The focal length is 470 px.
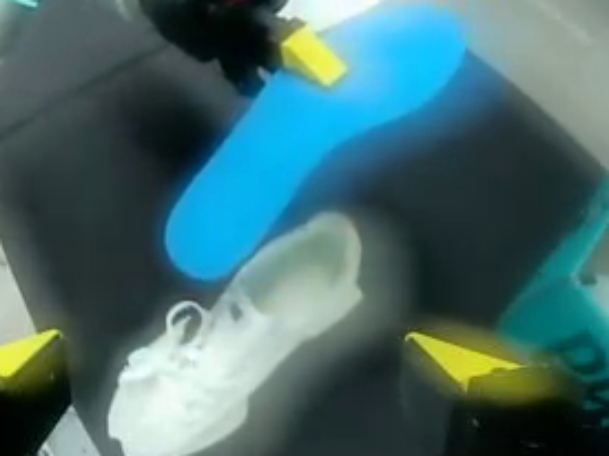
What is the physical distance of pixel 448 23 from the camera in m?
0.298

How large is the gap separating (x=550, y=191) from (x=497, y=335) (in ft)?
0.698

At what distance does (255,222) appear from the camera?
26.7cm

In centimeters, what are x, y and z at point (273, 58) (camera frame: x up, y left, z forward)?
(11.0, 1.9, 29.2)

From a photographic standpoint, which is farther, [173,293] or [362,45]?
[173,293]

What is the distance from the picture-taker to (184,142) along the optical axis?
55.7 centimetres

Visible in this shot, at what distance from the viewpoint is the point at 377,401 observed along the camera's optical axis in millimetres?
441

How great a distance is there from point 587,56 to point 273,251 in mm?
2150

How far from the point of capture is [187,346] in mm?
364

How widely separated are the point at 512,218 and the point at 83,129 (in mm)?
561

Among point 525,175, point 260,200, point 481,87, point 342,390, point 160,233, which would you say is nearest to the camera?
point 260,200

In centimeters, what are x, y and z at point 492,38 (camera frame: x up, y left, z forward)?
(79.1, -84.8, 181.3)

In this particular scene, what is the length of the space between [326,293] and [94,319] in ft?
0.807

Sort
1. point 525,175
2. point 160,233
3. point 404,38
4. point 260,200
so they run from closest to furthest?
point 260,200 → point 404,38 → point 160,233 → point 525,175

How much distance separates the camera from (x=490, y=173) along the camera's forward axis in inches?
22.17

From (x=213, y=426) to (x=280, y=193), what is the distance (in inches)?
9.33

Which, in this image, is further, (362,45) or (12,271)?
(12,271)

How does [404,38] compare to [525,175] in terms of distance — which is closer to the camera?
[404,38]

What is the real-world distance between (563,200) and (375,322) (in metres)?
0.308

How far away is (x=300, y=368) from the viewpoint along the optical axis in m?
0.451

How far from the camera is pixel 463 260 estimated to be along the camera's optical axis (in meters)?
0.511

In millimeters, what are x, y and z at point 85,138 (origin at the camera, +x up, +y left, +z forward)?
(113, 283, 552)

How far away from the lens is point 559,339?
0.387 m
